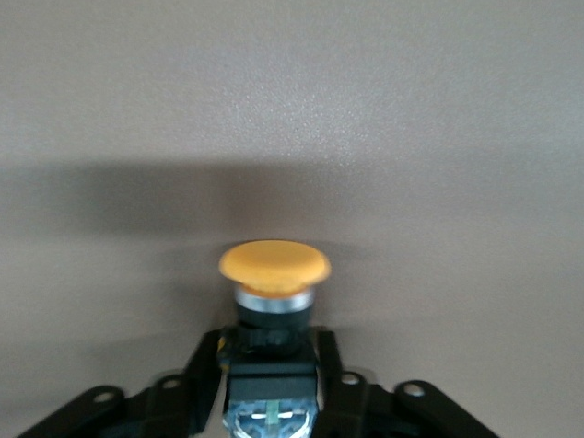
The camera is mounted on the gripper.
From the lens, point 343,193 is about 6 inches away.
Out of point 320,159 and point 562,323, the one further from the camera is point 562,323.
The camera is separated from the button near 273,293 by 5 inches.
